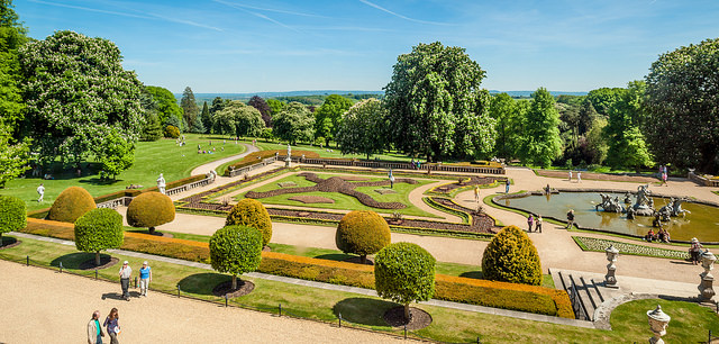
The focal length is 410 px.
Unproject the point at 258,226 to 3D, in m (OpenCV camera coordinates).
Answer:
(-5.55, 3.01, 22.48)

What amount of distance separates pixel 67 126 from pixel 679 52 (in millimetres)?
71522

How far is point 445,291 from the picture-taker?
1750 cm

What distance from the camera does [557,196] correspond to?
1644 inches

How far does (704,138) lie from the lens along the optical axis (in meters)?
45.5

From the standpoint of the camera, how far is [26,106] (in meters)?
43.3

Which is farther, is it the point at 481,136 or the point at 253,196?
the point at 481,136

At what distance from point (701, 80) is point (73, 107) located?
232 ft

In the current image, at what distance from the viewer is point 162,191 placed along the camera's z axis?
37.9 metres

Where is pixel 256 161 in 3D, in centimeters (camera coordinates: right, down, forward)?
(-1458, -151, 5775)

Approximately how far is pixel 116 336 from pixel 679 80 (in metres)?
58.4

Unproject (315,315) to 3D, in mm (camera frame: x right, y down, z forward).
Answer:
(-1726, 5572, 15836)

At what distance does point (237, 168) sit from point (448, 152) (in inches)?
1087

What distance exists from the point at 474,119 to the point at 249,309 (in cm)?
4329

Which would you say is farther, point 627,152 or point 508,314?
point 627,152

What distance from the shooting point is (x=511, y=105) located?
236ft

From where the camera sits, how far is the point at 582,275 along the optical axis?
20.5 meters

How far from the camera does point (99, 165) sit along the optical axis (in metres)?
53.5

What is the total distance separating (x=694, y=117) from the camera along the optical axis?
151 ft

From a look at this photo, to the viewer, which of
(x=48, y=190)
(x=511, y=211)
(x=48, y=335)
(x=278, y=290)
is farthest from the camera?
(x=48, y=190)

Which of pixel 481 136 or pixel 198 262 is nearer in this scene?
pixel 198 262

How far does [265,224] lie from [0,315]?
37.7 feet

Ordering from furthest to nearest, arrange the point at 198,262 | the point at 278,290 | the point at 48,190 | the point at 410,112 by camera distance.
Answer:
1. the point at 410,112
2. the point at 48,190
3. the point at 198,262
4. the point at 278,290
